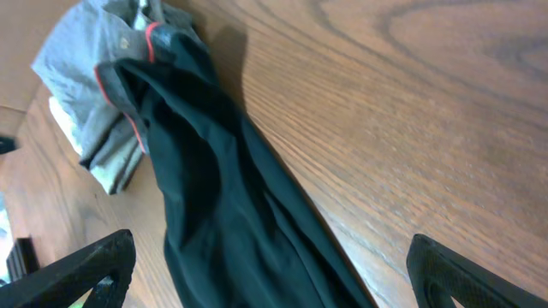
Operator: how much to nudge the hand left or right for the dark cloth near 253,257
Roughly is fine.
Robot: Left 2 cm
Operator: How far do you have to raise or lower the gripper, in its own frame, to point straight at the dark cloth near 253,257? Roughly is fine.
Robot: Down 14 cm
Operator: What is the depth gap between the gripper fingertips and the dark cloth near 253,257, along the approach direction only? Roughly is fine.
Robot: 14 cm
